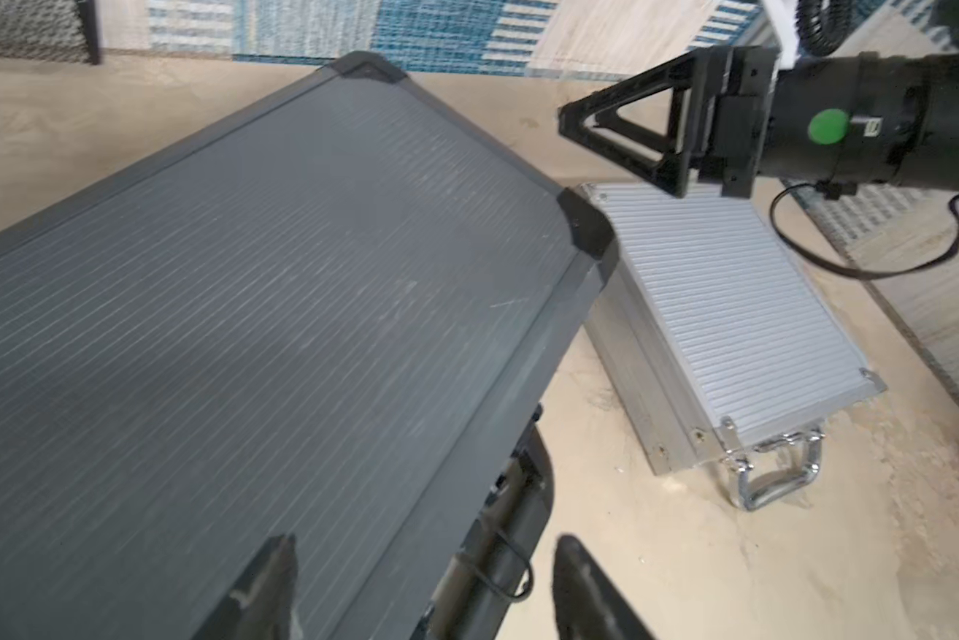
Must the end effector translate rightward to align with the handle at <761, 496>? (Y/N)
Y

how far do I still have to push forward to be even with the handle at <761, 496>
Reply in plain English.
Moving straight along its axis, the tool tip reaches the level of the handle at <761, 496> after 19.4 centimeters.

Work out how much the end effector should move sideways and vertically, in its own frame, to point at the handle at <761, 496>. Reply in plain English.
The alignment correction needed for the handle at <761, 496> in the gripper's own frame is 25.0 centimeters to the right and 21.2 centimeters down.

